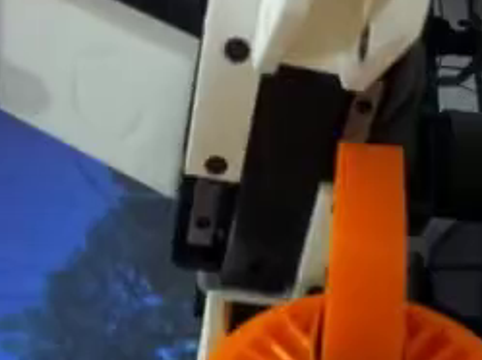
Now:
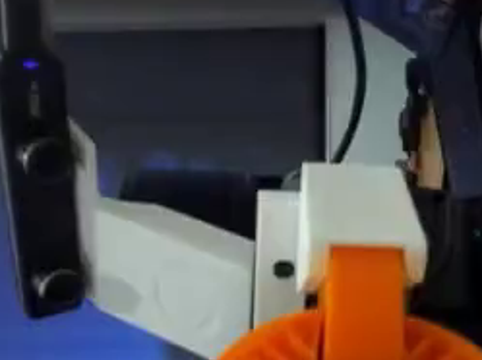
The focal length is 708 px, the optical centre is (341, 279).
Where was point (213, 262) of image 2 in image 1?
[146, 49]
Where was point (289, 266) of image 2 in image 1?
[244, 46]
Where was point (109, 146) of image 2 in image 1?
hidden
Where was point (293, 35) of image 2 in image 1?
out of view
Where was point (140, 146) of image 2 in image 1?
hidden
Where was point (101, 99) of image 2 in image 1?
hidden
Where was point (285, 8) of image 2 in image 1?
out of view
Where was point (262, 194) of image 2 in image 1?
out of view
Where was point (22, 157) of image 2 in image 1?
out of view
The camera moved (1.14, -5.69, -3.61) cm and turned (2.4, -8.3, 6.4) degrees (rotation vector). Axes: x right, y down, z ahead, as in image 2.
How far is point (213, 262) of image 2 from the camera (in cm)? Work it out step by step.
Same point in image 1: (146, 49)
Lens distortion: small
With the camera's turn undone = (146, 49) rotated by (-2.4, 8.3, -6.4) degrees = (233, 104)
Shift in y = 104 - 262 = -158 px
Pixels from centre = 104 - 279 = -175 px
Depth = (focal length * move down - pixels from centre * move ahead) / shift = (708 * (-5.69) - (-175) * (-3.61)) / (-158) = (-4028.52 - 631.75) / (-158) = -4660.27 / (-158) = 29.5 cm
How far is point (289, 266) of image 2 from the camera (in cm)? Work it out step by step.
Same point in image 1: (244, 46)
Lens distortion: small
With the camera's turn undone = (244, 46) rotated by (-2.4, 8.3, -6.4) degrees = (324, 87)
Shift in y = 87 - 266 = -179 px
Pixels from centre = 87 - 279 = -192 px
Depth = (focal length * move down - pixels from centre * move ahead) / shift = (708 * (-5.69) - (-192) * (-3.61)) / (-179) = (-4028.52 - 693.12) / (-179) = -4721.64 / (-179) = 26.4 cm
